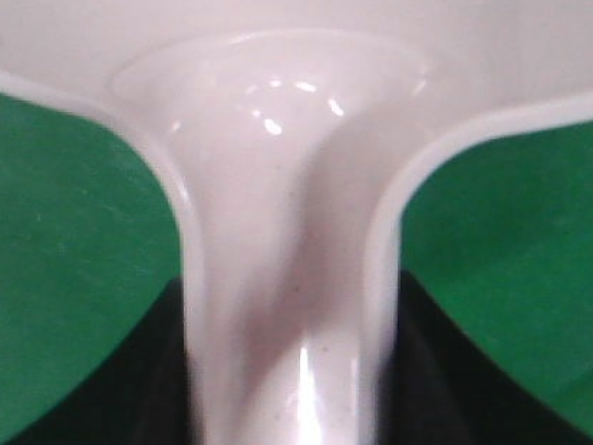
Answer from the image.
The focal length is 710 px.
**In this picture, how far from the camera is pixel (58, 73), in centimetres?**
10.3 centimetres

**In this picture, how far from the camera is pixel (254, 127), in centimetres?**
10.6 centimetres

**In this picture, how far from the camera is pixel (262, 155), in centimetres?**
10.4 centimetres

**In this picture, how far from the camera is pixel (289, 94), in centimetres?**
11.1 centimetres

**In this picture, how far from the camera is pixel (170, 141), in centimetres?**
10.0 centimetres

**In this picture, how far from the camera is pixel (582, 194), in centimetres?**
17.9 centimetres

